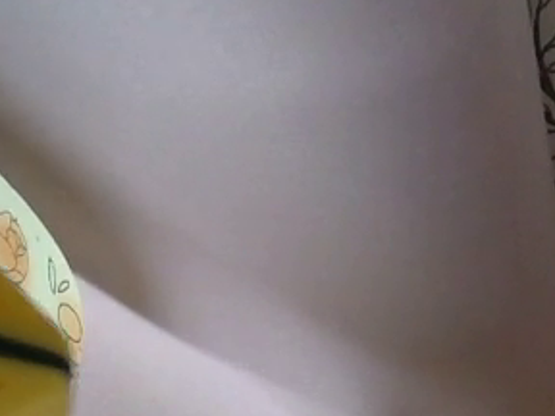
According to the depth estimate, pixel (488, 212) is 7.8 centimeters from the camera.
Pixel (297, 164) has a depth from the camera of 9.1 centimeters.
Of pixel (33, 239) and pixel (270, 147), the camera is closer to pixel (270, 147).
